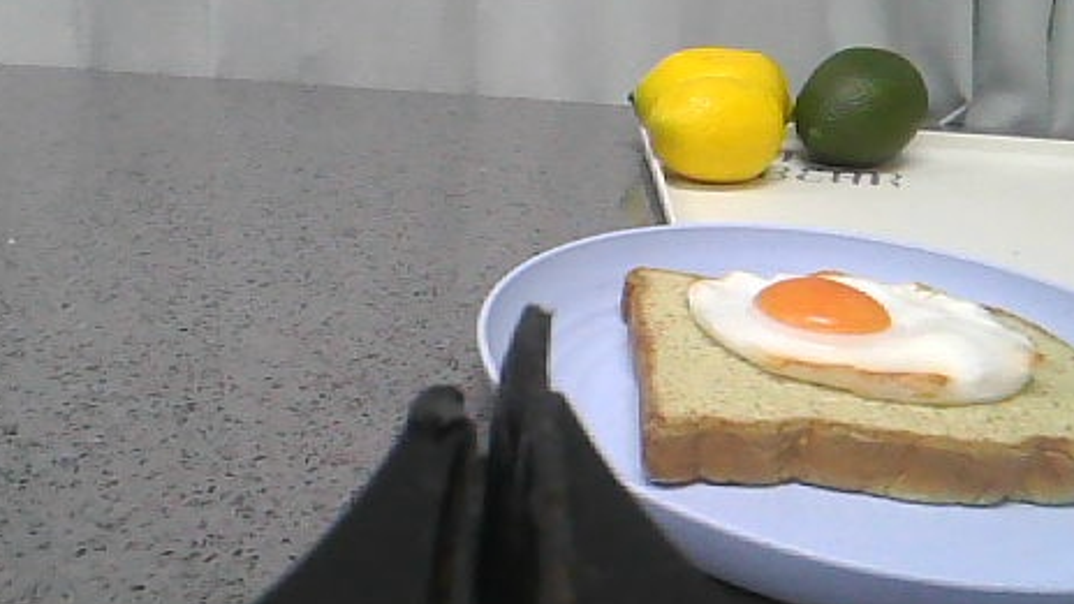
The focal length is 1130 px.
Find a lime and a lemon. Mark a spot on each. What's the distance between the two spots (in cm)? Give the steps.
Lime: pixel (864, 100), depth ≈ 62.0 cm
Lemon: pixel (716, 130), depth ≈ 57.6 cm
Offset across the image ≈ 9.1 cm
Depth offset = 62.0 - 57.6 = 4.4 cm
Straight-line distance = sqrt(offset across the image^2 + depth offset^2) = sqrt(9.1^2 + 4.4^2) = 10.1 cm
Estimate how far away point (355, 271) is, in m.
0.463
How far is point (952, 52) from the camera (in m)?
0.768
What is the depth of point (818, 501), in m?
0.310
